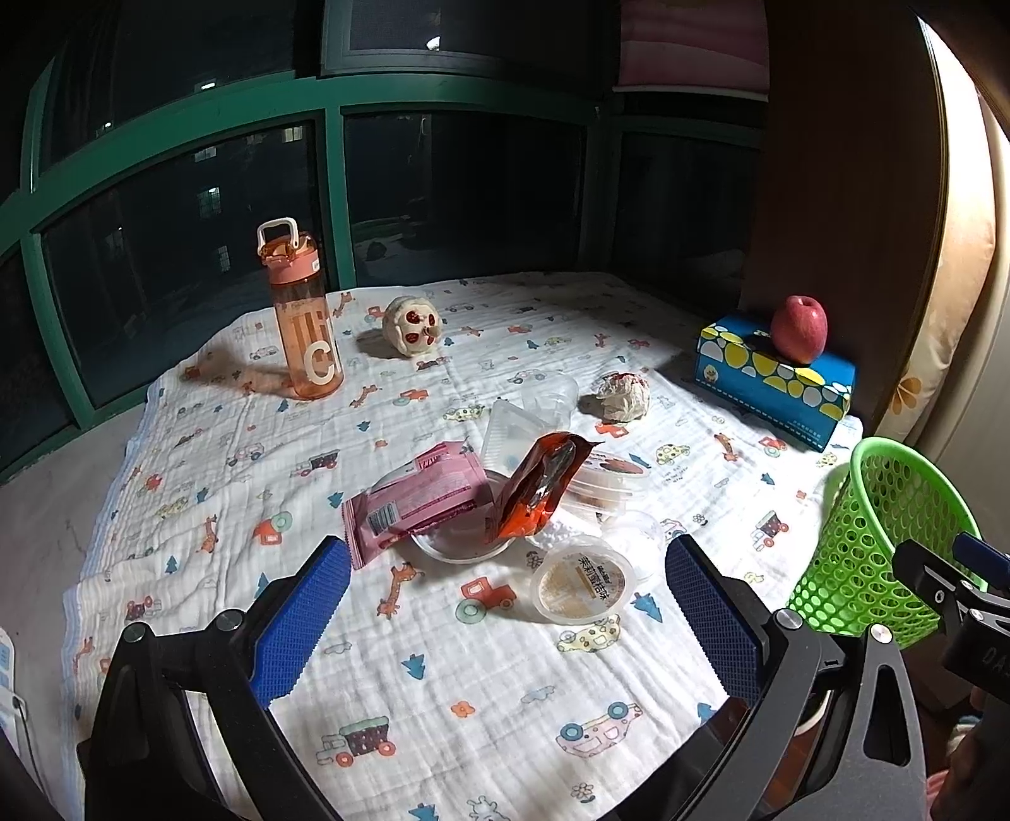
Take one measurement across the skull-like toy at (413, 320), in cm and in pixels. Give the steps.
Actual size ≈ 8.2 cm
Edge pixels: (394, 347), (427, 301)
Size in pixels = √((427 - 394)² + (347 - 301)²) = 57 px
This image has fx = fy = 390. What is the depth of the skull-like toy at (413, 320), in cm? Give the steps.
Depth = focal length · actual size / size in pixels = 390 · 8.2 / 57 = 56.1 cm
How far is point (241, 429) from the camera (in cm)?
42.2
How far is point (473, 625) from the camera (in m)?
0.249
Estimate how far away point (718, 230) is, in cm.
64.0
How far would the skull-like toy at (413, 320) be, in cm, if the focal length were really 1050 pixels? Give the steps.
Depth = focal length · actual size / size in pixels = 1050 · 8.2 / 57 = 151.1 cm
